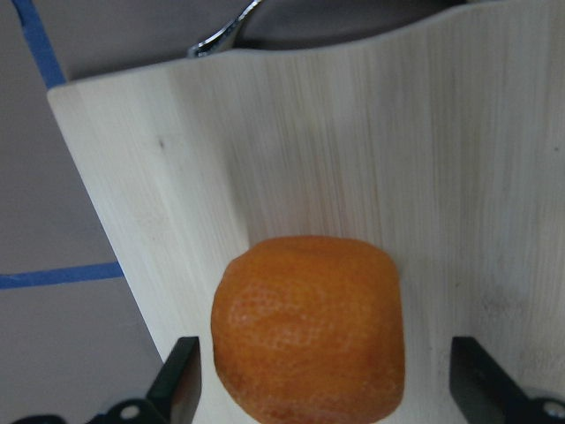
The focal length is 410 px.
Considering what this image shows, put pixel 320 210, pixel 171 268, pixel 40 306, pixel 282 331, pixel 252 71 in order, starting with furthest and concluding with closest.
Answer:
pixel 40 306
pixel 171 268
pixel 320 210
pixel 252 71
pixel 282 331

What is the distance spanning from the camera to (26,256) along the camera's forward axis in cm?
23.0

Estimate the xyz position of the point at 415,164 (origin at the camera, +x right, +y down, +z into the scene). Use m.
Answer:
(0.051, -0.019, 0.160)

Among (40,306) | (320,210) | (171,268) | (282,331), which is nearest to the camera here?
(282,331)

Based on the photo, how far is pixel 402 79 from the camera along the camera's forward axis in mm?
146

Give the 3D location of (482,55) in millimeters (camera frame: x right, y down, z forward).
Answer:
(67, -54, 139)

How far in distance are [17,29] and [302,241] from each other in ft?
0.485

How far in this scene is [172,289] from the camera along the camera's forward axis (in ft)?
0.694

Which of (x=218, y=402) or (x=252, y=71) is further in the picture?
(x=218, y=402)

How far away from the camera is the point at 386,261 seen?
16.0 centimetres

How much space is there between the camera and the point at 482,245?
17.2 cm

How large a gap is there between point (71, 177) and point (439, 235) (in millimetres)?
174

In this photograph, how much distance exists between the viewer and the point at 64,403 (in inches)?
11.57

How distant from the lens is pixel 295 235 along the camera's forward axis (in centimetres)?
18.0

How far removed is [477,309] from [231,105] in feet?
0.466

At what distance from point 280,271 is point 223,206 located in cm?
5.9

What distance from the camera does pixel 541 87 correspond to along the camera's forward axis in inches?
5.53

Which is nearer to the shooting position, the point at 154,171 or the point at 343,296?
the point at 343,296

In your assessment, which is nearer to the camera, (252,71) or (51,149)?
(252,71)

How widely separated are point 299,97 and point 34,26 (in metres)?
0.114

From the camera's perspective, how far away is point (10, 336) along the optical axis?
0.266 meters

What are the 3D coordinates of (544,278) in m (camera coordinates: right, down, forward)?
(0.111, 0.028, 0.175)

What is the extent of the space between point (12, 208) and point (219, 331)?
5.95 inches
